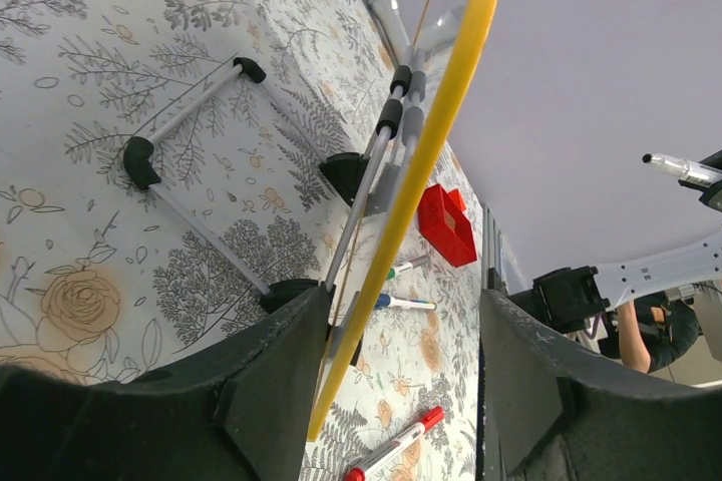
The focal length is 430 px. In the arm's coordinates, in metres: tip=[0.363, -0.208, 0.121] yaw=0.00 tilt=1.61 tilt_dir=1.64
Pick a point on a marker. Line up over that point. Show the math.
Marker: at (377, 463)
Going straight down, the gripper lands at: (191, 380)
Gap right in the image ≈ 0.138 m
Gap up in the image ≈ 0.002 m
Image right, in the arm's axes = (cos(yaw), sin(yaw)) = (cos(0.00), sin(0.00)) = (1.000, 0.000)
Image up, in the arm's axes = (-sin(yaw), cos(yaw)) = (0.000, 1.000)
Move = gap right × image right + gap up × image up = 0.138 × (1.000, 0.000) + 0.002 × (0.000, 1.000) = (0.138, 0.002) m
Target = tip + move = (0.363, -0.208) + (0.138, 0.002) = (0.501, -0.206) m
Distance to move = √(0.138² + 0.002²) = 0.138 m
Already lined up (within 0.02 m)? 0.138 ≥ 0.02, so no
